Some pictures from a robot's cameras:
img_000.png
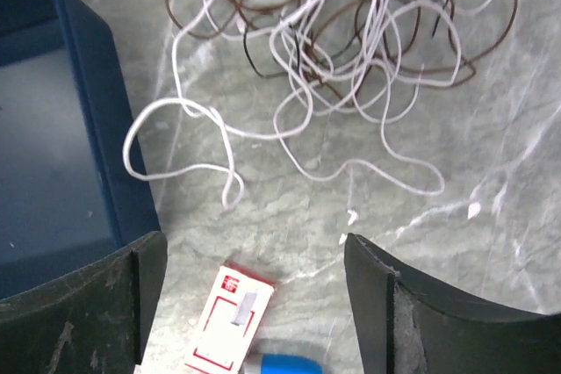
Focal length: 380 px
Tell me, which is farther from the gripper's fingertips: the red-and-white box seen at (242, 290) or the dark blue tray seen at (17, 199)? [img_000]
dark blue tray
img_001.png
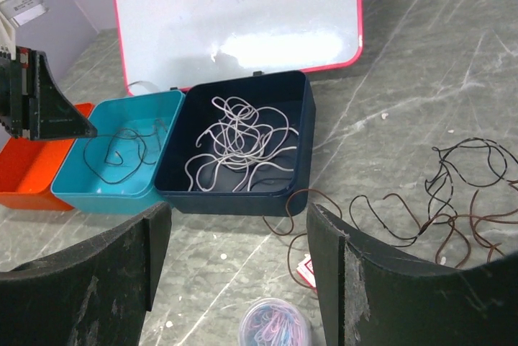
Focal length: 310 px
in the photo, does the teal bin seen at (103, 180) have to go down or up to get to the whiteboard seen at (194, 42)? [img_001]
up
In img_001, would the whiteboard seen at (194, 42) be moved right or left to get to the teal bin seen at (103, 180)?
left
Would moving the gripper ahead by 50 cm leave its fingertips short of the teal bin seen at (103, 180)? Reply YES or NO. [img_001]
NO.
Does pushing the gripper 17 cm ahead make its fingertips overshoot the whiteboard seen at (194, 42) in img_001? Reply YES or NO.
NO.
